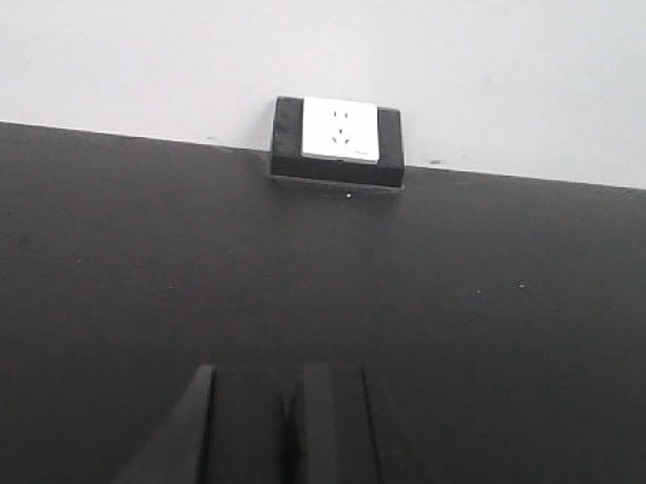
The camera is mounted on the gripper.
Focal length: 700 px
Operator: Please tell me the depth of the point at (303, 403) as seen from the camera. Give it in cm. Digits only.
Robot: 10.3
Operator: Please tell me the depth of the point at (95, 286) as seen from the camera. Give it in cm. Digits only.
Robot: 48.9
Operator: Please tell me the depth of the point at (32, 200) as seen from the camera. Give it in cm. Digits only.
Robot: 60.9
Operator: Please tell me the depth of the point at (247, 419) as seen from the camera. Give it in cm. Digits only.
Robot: 10.1
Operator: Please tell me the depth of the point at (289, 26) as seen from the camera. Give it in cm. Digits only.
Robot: 78.2
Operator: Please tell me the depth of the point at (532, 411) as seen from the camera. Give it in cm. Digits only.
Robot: 43.1
